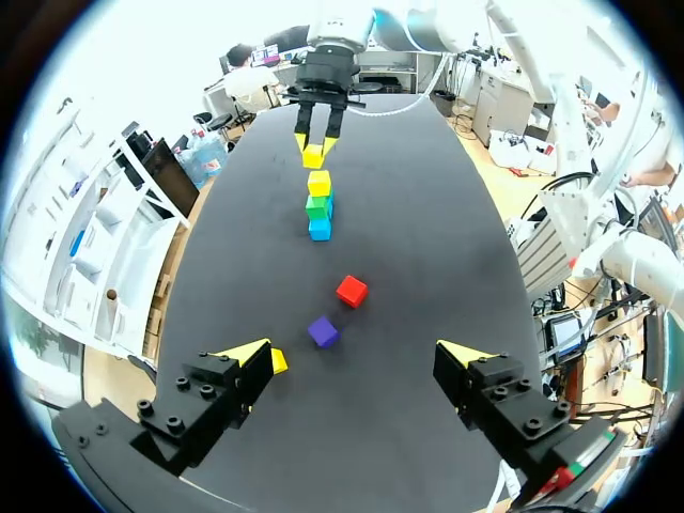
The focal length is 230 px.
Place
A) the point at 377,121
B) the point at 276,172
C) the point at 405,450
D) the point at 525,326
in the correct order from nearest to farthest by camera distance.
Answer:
the point at 405,450 < the point at 525,326 < the point at 276,172 < the point at 377,121

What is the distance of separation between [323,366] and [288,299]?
11.5cm

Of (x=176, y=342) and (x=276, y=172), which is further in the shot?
(x=276, y=172)

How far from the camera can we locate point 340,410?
9.89 inches

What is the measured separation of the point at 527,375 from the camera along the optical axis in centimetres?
23.4

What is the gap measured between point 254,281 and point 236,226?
0.148m

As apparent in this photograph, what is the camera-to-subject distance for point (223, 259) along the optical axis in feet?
1.260

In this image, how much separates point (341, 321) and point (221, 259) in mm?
264

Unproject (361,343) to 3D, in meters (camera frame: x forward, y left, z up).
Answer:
(0.295, -0.013, -0.113)

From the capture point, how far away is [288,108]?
0.711 m

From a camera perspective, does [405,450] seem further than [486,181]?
No

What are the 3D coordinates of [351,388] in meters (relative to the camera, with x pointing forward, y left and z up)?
(0.266, 0.002, -0.169)

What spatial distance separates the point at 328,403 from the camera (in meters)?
0.257

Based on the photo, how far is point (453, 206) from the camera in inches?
15.62

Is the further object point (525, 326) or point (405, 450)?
point (525, 326)

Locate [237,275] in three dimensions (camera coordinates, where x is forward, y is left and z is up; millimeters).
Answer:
(364, 204, -24)

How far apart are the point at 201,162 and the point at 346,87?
2.108m

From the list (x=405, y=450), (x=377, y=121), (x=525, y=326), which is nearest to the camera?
(x=405, y=450)

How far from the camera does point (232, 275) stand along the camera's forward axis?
0.366 metres

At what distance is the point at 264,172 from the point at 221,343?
407mm

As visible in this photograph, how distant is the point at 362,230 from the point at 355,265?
0.069 m

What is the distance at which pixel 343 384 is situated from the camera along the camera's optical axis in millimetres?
270

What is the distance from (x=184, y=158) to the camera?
1445 millimetres
